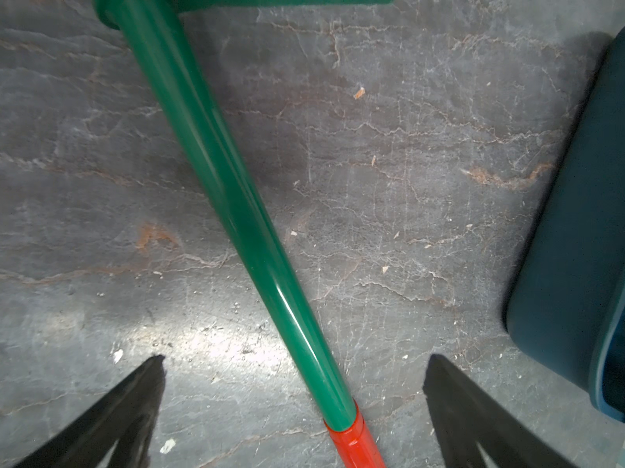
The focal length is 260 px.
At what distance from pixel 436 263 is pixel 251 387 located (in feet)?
0.53

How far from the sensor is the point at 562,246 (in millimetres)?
239

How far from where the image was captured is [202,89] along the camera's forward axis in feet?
0.33

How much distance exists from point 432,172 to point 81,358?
236 mm

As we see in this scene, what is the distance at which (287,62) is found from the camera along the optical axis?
0.457ft

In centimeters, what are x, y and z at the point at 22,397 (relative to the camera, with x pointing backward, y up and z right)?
(-11.0, -6.9, -13.1)

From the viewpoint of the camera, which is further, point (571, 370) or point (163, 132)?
point (571, 370)

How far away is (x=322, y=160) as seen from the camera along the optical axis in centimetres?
15.8

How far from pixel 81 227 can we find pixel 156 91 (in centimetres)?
6.7

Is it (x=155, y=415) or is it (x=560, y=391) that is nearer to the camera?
(x=155, y=415)

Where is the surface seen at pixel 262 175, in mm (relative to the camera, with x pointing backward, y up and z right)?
(-143, 31, -28)

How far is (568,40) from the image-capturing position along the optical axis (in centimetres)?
24.8

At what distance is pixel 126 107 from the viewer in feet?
0.36

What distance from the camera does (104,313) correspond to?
0.391 feet

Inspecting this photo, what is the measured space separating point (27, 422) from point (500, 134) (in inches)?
13.66

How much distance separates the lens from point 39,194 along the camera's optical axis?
0.10m

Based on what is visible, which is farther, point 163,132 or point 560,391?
point 560,391
